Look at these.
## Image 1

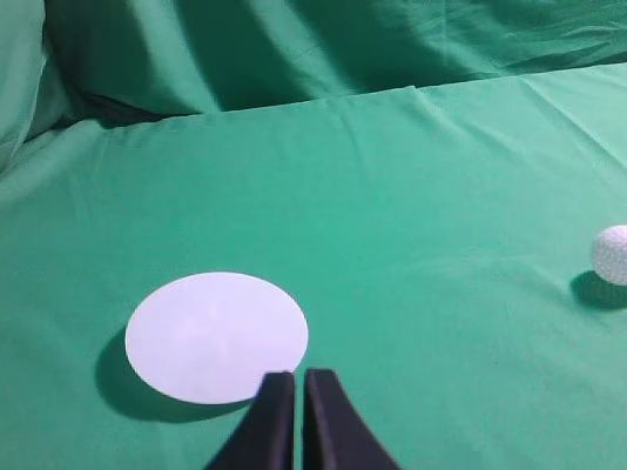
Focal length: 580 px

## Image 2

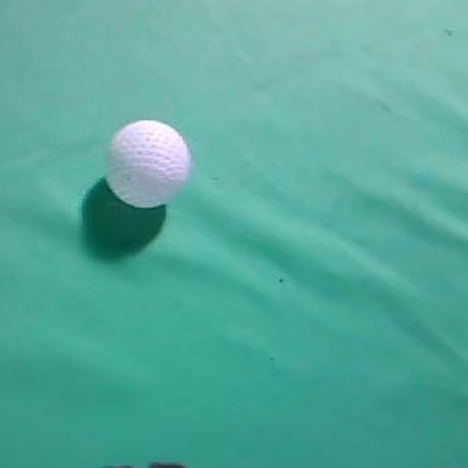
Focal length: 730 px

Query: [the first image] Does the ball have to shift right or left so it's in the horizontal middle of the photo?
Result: left
